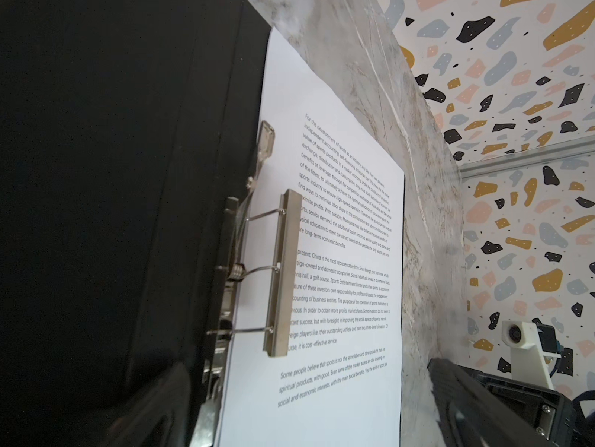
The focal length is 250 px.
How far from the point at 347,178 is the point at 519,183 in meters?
0.665

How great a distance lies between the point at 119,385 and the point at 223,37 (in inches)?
5.52

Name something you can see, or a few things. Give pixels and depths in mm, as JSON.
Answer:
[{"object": "metal clamp bar", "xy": [283, 271], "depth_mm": 109}]

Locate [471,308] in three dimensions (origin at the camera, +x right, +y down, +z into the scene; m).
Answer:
(0.456, 0.209, 0.620)

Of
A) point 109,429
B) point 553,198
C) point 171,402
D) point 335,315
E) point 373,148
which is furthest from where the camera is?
point 553,198

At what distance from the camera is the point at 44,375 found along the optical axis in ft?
0.222

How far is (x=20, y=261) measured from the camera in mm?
67

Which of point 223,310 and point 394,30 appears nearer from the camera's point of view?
point 223,310

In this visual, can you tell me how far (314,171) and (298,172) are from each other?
1.7 centimetres

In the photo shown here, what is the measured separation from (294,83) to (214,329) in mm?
141

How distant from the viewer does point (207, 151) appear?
11.1 centimetres

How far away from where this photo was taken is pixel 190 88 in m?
0.108

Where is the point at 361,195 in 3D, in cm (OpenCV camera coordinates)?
(5.6, -2.2, 21.7)

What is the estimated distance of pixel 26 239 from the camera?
0.226 ft

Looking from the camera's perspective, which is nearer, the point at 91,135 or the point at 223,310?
the point at 91,135

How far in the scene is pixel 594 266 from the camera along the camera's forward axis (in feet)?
1.637

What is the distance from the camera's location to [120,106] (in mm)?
88

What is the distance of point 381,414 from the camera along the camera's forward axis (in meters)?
0.212
